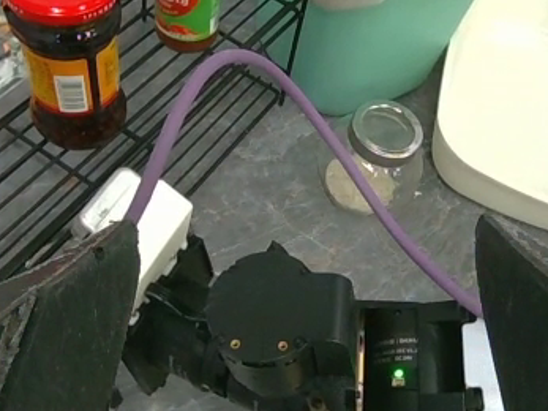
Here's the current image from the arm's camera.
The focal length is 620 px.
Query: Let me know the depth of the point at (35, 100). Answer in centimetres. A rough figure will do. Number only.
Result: 42
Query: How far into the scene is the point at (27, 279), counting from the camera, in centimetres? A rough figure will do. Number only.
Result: 11
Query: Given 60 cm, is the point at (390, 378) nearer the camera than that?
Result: yes
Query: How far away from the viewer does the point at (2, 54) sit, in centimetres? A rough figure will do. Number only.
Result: 45
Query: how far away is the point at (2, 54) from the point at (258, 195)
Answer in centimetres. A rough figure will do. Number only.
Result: 27
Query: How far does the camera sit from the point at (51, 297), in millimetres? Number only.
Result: 104
